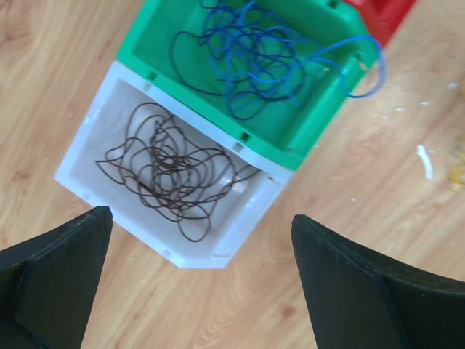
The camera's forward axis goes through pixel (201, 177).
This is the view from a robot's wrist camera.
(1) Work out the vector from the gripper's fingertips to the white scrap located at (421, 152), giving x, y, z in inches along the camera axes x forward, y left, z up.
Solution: [5.8, -8.3, 1.7]
